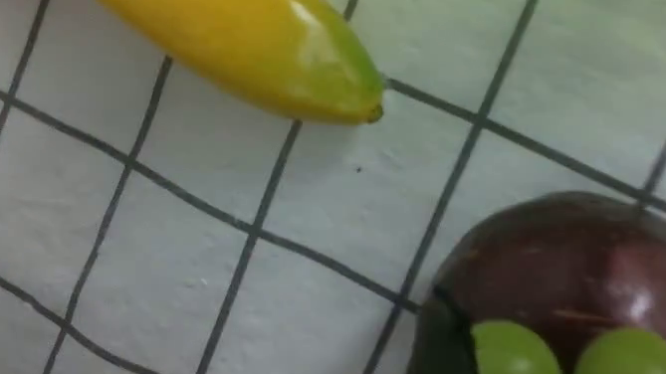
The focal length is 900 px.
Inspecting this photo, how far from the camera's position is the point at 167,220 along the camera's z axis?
0.244 meters

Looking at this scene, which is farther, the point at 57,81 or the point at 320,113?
the point at 57,81

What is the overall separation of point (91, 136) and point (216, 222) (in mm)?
44

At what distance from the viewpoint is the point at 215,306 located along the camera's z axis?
0.792 feet

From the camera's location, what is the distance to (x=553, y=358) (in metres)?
0.152

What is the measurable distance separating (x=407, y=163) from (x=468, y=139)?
0.016 meters

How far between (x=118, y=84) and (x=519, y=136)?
10.9 cm

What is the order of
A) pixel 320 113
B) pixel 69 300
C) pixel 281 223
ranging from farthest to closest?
pixel 69 300
pixel 281 223
pixel 320 113

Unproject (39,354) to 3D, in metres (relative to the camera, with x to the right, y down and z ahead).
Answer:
(-0.084, 0.048, 0.263)

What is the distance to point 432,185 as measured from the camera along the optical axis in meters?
0.217

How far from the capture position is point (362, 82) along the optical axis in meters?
0.203

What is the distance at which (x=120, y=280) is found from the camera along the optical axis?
25.1 cm

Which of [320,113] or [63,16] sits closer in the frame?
[320,113]

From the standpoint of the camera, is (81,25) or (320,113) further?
(81,25)

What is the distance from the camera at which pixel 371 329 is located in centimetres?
22.6

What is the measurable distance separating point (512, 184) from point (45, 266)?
135 millimetres

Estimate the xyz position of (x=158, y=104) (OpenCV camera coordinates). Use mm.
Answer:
(-47, -22, 241)

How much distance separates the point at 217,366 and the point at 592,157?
11.2cm

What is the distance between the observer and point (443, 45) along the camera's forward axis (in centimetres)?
21.3

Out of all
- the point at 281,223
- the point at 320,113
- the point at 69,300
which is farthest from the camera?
the point at 69,300

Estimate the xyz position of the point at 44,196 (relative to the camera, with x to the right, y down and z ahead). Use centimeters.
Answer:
(-8.1, 0.3, 25.7)

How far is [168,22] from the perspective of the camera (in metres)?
0.204

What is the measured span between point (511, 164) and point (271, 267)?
0.223 ft
